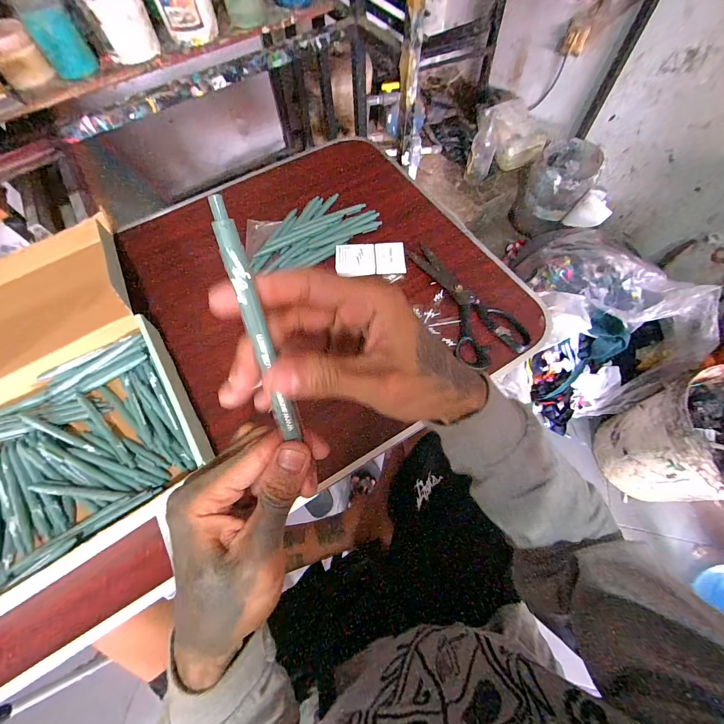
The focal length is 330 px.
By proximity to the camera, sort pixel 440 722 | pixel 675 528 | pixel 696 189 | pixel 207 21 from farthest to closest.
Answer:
pixel 696 189
pixel 675 528
pixel 207 21
pixel 440 722

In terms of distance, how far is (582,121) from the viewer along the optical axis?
115.3 cm

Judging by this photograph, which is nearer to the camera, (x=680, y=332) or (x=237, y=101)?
(x=680, y=332)

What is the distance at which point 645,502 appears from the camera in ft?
2.92

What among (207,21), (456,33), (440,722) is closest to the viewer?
(440,722)

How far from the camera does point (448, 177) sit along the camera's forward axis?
1.43m

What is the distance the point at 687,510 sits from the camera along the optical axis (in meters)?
0.81

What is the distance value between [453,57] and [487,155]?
551 millimetres

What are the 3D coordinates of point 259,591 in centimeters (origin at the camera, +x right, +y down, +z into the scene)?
(-5.3, 11.8, 17.2)

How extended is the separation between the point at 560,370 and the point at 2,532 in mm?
1151

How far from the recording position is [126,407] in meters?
0.45

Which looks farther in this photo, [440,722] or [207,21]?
[207,21]

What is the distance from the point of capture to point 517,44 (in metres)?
1.27

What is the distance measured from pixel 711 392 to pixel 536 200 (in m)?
0.89

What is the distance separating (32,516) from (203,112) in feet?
5.39

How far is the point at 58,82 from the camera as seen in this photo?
67.1cm

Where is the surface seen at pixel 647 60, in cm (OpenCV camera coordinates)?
(88.0, -93.1, 103.1)

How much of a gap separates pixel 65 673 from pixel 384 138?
1.83m

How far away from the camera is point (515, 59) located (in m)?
1.30

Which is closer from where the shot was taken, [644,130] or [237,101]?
[644,130]

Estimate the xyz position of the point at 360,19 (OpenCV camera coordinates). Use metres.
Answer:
(-0.003, -0.768, 0.749)

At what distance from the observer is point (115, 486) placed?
403 millimetres

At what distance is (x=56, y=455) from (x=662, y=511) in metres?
1.26
